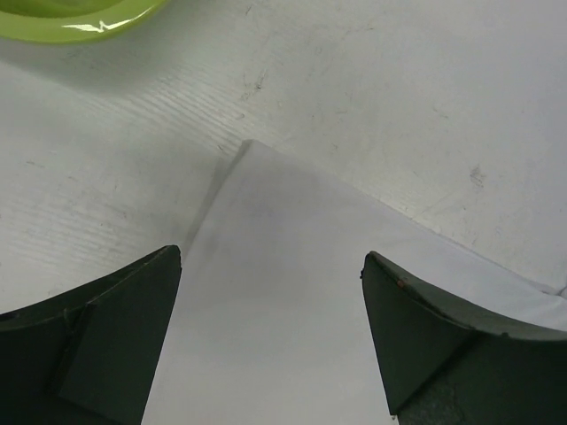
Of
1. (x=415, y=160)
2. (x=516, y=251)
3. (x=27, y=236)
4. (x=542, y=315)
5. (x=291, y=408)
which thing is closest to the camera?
(x=27, y=236)

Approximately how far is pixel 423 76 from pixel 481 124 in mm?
67

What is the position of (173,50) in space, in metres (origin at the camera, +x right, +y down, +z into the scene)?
(-0.064, -0.098, 0.204)

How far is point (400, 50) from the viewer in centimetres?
24.2

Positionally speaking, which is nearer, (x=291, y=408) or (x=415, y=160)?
(x=415, y=160)

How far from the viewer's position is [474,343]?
0.199 feet

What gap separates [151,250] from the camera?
0.743ft

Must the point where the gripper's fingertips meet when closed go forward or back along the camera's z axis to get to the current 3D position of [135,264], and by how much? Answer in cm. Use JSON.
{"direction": "back", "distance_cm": 3.0}

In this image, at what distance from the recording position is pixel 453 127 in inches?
10.56

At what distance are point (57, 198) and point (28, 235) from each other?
0.028 metres

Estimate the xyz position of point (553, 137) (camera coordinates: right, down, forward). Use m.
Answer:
(0.235, -0.068, 0.298)

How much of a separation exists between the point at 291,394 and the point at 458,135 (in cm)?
24.6

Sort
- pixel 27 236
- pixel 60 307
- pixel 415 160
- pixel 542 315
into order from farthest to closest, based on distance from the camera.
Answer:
pixel 542 315 → pixel 415 160 → pixel 27 236 → pixel 60 307

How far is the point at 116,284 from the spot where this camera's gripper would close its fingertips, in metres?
0.066

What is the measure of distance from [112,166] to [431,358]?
7.83 inches

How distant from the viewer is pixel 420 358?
0.085 meters

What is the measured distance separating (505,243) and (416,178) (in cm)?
11.8

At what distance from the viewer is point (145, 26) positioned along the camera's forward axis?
197 millimetres

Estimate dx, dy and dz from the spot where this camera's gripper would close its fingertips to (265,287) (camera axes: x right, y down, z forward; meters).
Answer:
(-0.007, 0.035, 0.105)

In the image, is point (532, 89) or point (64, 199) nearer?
point (64, 199)

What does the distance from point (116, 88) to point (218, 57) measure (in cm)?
6.3

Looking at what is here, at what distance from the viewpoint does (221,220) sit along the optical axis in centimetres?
23.5

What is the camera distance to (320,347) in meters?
0.280

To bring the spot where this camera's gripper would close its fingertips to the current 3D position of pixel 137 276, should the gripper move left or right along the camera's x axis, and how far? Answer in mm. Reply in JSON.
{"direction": "left", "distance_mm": 39}

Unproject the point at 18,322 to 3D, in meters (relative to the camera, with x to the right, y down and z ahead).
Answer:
(-0.053, 0.021, 0.069)

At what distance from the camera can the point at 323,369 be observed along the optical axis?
286mm

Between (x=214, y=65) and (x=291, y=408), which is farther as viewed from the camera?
(x=291, y=408)
